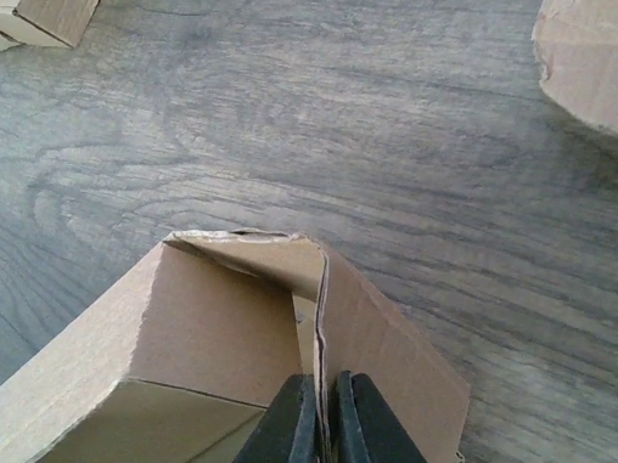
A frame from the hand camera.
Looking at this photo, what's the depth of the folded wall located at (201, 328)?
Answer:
Roughly 10.9 cm.
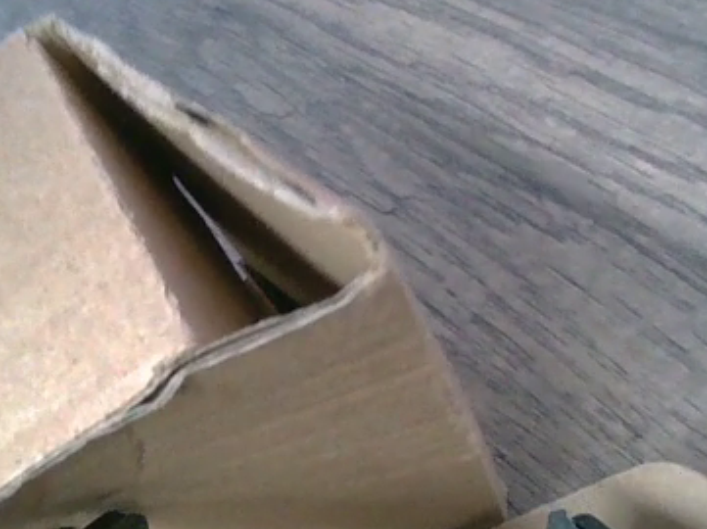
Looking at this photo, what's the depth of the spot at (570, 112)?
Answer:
Roughly 17.2 cm.
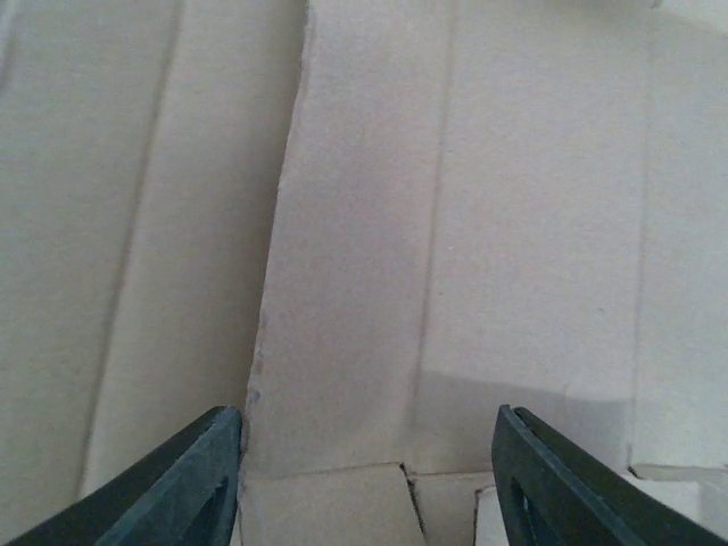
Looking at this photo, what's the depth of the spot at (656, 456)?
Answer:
Roughly 13.2 cm.
